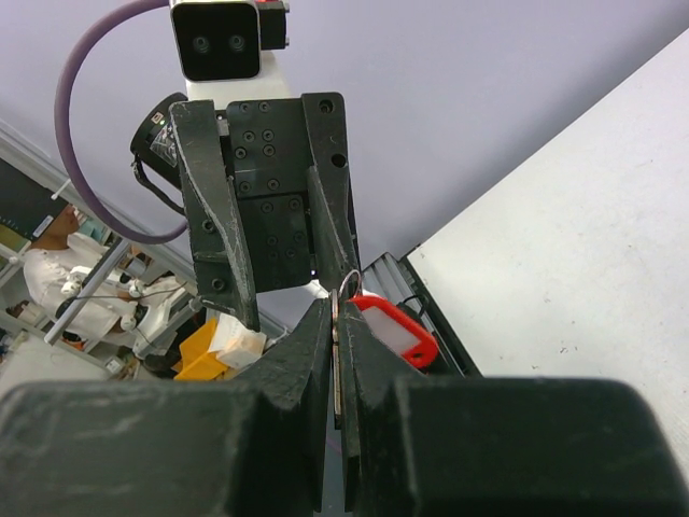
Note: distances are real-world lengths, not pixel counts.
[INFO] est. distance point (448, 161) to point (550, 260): 29.1 centimetres
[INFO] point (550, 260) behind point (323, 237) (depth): 44.6 centimetres
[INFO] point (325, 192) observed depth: 19.9 centimetres
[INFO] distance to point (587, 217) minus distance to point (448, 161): -18.5 centimetres
